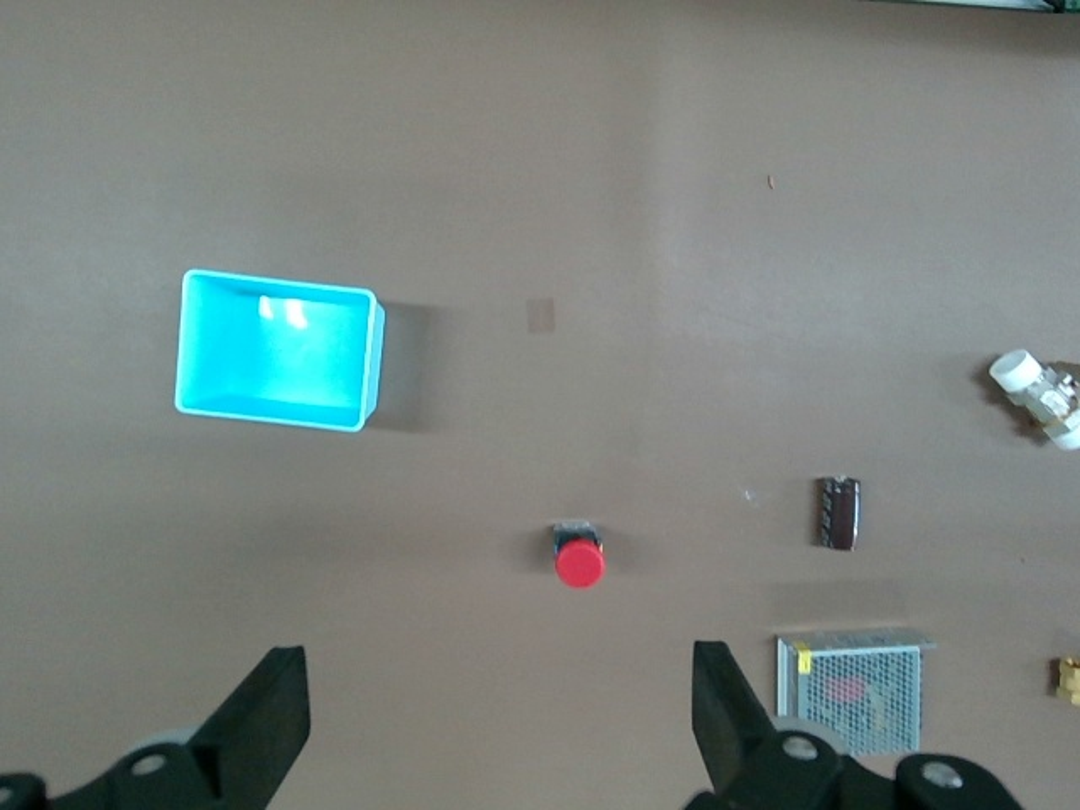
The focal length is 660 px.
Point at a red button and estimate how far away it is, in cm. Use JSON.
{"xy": [579, 564], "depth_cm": 51.8}
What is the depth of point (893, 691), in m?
0.58
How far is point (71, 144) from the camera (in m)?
0.54
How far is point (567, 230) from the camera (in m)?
0.57
